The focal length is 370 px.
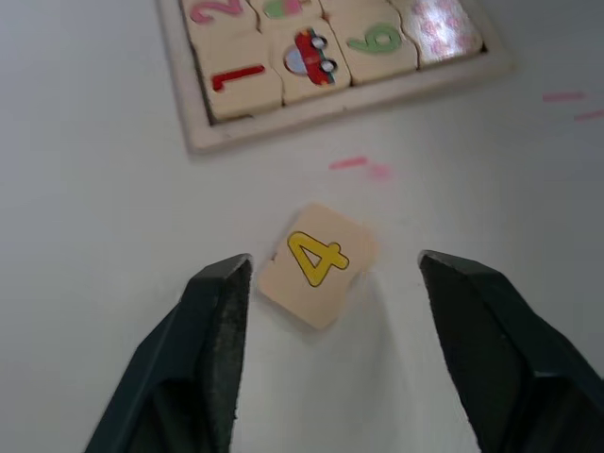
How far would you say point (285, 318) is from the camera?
116 mm

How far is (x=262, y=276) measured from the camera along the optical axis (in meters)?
0.12

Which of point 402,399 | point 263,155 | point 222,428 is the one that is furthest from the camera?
point 263,155

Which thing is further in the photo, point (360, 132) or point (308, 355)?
point (360, 132)

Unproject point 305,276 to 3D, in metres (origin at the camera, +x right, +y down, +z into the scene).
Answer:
(0.001, 0.016, 0.118)

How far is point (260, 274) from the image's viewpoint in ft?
0.39

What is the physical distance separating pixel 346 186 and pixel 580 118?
0.306 feet

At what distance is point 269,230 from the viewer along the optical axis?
125 mm

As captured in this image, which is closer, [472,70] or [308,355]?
[308,355]

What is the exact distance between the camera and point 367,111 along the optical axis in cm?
14.1

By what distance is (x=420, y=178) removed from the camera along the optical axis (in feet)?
0.43

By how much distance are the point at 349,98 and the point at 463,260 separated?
0.265ft

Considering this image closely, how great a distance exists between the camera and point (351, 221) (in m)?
0.12

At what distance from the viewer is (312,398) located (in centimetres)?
10.8

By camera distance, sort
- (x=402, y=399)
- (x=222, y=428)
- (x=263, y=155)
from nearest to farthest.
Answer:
(x=222, y=428) < (x=402, y=399) < (x=263, y=155)

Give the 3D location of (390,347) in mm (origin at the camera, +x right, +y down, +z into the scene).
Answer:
(27, 37, 112)

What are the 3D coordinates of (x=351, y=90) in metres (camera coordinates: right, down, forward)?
(0.019, -0.052, 0.142)

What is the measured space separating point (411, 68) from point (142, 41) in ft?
0.36

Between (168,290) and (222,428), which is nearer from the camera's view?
(222,428)

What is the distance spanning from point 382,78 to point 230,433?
12.8 cm

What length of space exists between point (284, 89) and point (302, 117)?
0.01 meters

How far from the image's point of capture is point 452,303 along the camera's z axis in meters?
0.08

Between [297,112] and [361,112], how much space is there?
0.96 inches
